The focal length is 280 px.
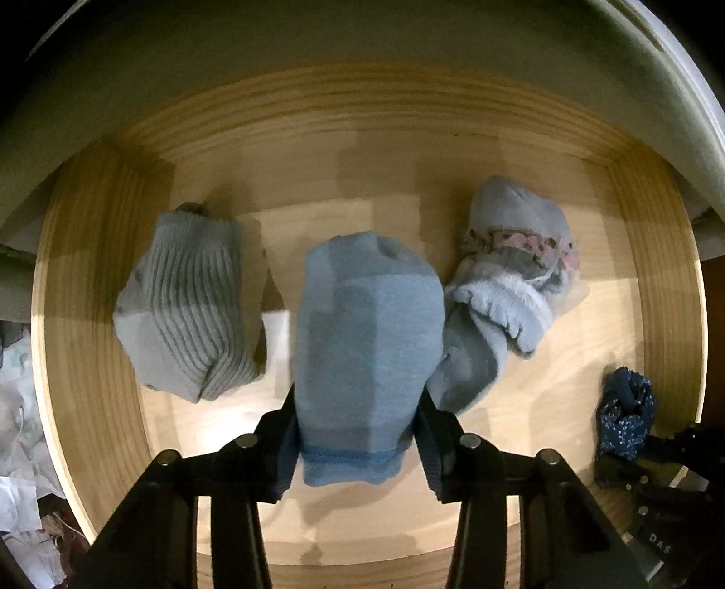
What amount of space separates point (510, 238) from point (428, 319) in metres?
0.055

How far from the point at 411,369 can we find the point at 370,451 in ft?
0.111

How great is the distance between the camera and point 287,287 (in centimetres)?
13.2

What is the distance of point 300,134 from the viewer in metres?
0.135

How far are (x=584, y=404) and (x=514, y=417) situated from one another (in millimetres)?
65

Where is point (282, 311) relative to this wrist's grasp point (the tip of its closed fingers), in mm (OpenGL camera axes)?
(-36, 35, 0)

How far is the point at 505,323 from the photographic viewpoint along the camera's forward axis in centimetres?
10.0

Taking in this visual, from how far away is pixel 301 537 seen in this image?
0.121 meters

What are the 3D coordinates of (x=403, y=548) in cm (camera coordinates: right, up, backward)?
(2.8, -14.6, -12.3)

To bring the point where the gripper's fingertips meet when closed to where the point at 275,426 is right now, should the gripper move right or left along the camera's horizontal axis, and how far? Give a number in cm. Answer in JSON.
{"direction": "left", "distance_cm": 2.6}

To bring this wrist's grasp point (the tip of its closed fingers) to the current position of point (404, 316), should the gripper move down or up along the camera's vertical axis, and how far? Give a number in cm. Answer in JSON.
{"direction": "up", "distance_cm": 3.3}

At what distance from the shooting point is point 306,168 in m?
0.136

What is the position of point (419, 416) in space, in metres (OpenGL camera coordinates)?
(0.022, -0.038, -0.093)

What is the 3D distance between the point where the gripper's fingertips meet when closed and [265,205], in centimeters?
10.3

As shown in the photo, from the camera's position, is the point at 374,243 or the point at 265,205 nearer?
the point at 374,243

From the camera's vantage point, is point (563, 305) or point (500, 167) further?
point (500, 167)

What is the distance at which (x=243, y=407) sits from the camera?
0.413 feet

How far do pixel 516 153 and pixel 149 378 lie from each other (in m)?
0.240

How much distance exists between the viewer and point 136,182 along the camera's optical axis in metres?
0.125

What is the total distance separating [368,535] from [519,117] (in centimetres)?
26.7

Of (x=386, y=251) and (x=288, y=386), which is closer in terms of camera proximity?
(x=386, y=251)

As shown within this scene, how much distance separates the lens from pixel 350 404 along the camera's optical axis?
3.45 inches

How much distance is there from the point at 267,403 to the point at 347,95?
0.530ft

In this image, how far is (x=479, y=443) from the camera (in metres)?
0.070

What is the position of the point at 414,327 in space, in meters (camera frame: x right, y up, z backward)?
(0.018, -0.005, -0.086)
